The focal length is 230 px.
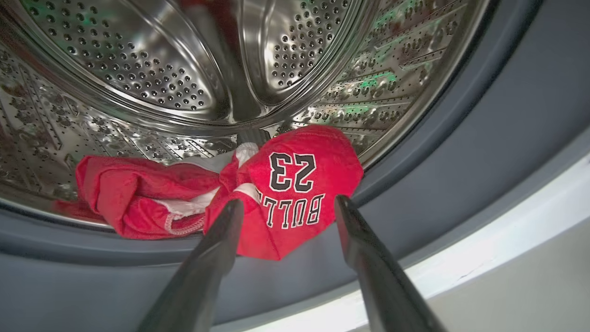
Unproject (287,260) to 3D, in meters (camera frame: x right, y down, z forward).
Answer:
(-0.006, 0.076, 0.183)

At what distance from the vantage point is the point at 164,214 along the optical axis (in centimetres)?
17.4

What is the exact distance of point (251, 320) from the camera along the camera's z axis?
0.156 meters

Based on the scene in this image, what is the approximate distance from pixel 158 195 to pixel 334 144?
146 millimetres

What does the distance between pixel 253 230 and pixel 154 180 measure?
0.291 ft

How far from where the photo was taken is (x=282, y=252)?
7.30 inches

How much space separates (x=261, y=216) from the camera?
0.568 feet

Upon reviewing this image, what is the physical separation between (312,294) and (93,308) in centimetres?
13.8

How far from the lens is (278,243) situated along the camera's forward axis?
18.3 cm

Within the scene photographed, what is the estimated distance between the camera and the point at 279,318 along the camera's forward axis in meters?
0.158

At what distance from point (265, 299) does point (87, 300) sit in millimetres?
110

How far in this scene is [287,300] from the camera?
6.42 inches

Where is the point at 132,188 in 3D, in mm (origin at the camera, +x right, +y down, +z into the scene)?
(-122, 17, 168)

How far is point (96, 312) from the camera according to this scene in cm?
13.0
